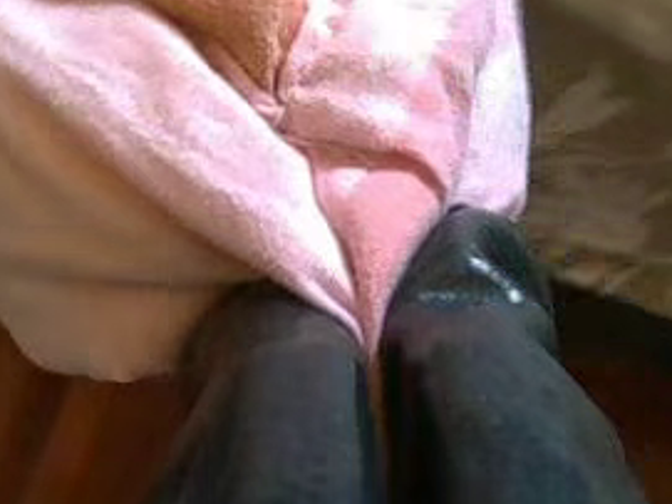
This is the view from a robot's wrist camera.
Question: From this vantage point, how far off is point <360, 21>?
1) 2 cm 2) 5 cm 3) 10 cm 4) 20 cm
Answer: 3

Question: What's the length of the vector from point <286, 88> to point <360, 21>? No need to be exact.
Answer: 1 cm.

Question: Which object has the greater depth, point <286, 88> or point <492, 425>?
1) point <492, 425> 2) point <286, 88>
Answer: 2

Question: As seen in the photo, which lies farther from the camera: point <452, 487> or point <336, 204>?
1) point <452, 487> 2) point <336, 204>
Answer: 2

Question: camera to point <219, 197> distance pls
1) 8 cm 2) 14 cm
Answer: 1

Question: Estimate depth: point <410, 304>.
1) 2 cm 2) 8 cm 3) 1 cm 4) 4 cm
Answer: 2

